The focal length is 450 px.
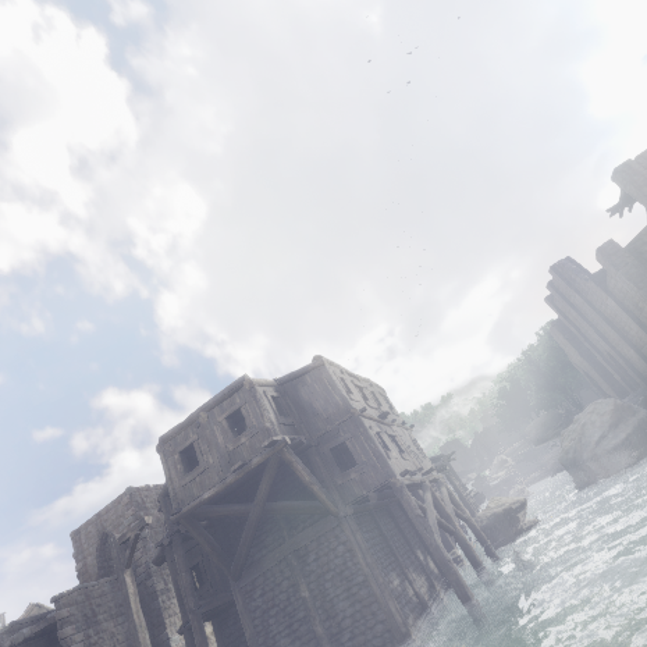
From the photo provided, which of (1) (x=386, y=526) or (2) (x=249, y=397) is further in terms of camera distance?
(1) (x=386, y=526)

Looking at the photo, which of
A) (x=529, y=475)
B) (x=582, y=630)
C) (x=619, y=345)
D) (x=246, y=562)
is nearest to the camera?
(x=582, y=630)

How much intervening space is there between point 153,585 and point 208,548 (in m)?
13.6

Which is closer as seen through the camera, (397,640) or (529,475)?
(397,640)

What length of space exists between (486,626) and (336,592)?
15.8 ft

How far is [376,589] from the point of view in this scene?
15124 mm

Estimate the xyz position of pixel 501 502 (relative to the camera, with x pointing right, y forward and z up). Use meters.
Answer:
(10.76, 27.68, -10.80)

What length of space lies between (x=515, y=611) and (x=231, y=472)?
9665mm

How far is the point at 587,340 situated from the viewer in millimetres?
45448

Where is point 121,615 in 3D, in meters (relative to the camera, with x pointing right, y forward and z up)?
(-11.19, 25.81, -16.10)

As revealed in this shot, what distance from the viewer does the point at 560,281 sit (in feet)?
132

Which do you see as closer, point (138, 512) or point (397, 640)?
point (397, 640)

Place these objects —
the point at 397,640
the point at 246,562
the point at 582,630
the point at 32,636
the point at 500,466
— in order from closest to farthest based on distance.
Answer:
the point at 582,630 → the point at 397,640 → the point at 246,562 → the point at 32,636 → the point at 500,466

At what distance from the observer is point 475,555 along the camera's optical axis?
18679 millimetres

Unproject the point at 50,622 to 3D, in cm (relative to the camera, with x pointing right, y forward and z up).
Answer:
(-1381, 2361, -1506)

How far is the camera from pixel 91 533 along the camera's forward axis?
30.3 m

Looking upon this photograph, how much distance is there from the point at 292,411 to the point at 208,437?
343 cm

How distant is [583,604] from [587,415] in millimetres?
23165

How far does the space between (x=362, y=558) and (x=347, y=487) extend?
2289mm

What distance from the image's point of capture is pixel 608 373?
4931 cm

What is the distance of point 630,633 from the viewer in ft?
27.7

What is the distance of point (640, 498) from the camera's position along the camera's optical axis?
17.3m

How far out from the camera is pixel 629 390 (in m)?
43.5
